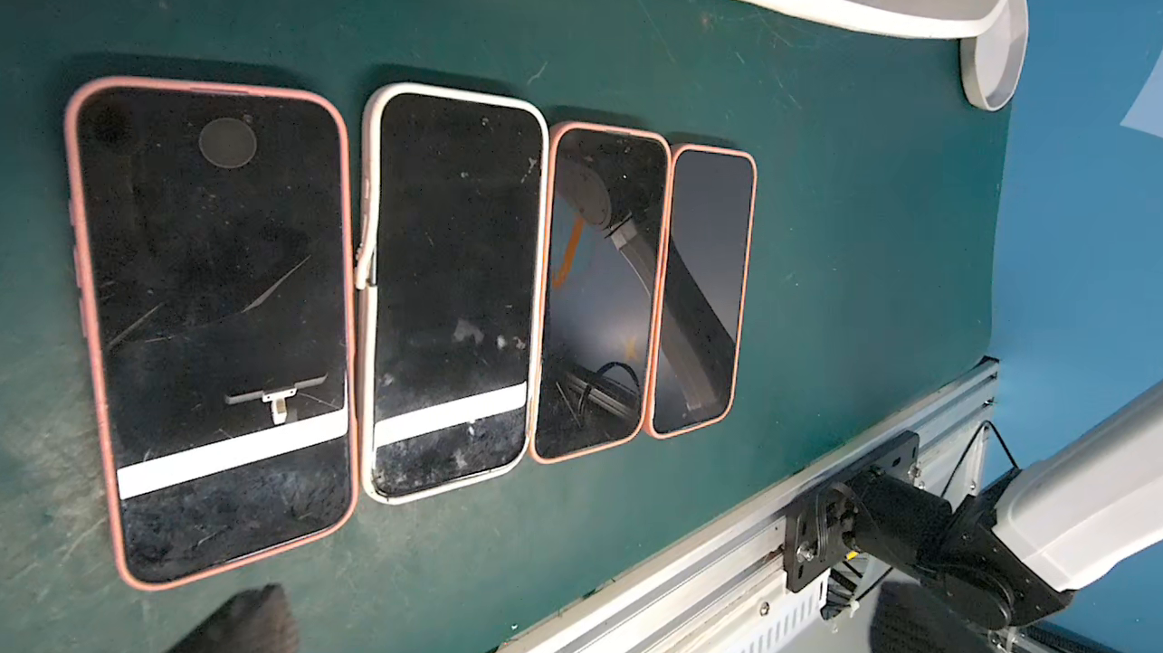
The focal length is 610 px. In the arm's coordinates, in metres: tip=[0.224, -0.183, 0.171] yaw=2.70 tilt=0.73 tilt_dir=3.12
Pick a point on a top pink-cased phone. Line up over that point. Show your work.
Top pink-cased phone: pixel (682, 150)
Spot straight below the gripper: (309, 325)
Error right in the picture ~ 0.186 m
Error up in the picture ~ 0.049 m
Picture right, in the arm's axes = (cos(yaw), sin(yaw)) = (cos(2.70), sin(2.70)) = (-0.904, 0.427)
Picture up, in the arm's axes = (-sin(yaw), cos(yaw)) = (-0.427, -0.904)
Move = error right * picture right + error up * picture up = 0.186 * (-0.904, 0.427) + 0.049 * (-0.427, -0.904) = (-0.189, 0.035) m
New position = tip + move = (0.224, -0.183) + (-0.189, 0.035) = (0.035, -0.148) m
Distance to move = sqrt((-0.189)**2 + 0.035**2) = 0.192 m
Already lined up (within 0.02 m)? 0.192 >= 0.02, so no
